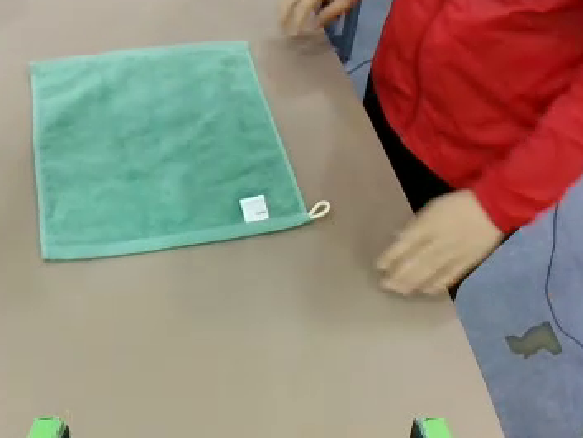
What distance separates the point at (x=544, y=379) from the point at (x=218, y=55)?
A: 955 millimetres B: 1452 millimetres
B
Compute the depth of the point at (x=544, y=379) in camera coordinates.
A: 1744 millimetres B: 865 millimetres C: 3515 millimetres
A
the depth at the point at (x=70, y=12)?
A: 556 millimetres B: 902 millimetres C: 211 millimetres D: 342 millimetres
B
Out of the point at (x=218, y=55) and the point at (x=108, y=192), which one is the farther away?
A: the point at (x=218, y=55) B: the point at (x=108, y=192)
A
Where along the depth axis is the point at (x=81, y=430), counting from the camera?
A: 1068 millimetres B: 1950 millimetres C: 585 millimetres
C
